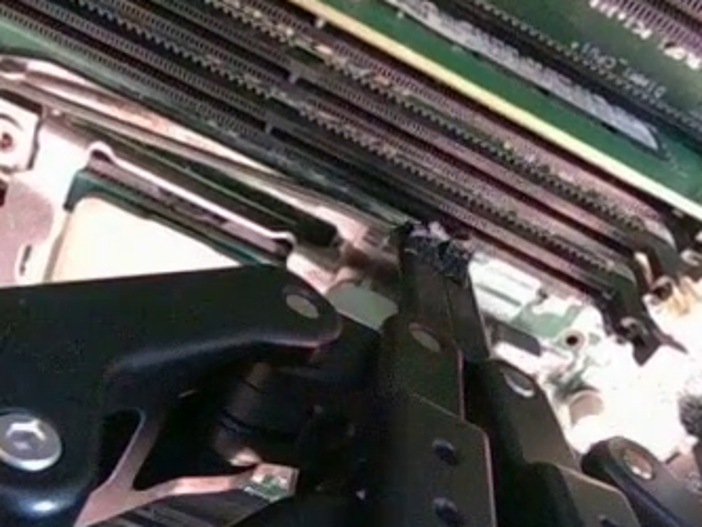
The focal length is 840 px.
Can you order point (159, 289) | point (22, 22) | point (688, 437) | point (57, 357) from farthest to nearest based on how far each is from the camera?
point (688, 437) → point (22, 22) → point (159, 289) → point (57, 357)

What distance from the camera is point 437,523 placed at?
0.078 meters

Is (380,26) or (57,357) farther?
(380,26)

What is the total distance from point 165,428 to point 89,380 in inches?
0.91

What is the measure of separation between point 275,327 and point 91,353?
2.7cm

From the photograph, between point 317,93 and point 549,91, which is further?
point 317,93

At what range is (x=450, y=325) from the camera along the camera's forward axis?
134 mm

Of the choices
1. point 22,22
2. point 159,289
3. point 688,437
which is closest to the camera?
point 159,289

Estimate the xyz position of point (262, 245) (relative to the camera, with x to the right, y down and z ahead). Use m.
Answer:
(-0.017, -0.003, 0.158)

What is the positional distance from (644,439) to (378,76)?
0.327ft

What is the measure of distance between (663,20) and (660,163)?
0.070 ft

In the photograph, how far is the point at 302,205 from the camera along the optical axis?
6.15 inches

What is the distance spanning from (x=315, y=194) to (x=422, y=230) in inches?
0.82

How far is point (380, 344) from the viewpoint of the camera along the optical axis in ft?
0.403

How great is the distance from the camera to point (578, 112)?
12.1cm

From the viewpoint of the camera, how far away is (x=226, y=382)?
0.107 m

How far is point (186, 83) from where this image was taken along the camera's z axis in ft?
0.470

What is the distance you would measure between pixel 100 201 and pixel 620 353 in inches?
4.16

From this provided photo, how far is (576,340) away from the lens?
6.63 inches

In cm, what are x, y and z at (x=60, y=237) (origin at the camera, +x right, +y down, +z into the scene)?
(-5.5, -0.5, 15.7)

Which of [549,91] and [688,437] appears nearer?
[549,91]

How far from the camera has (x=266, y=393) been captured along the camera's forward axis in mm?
109

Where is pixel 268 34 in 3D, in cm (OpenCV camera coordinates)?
(-1.3, -3.7, 14.0)
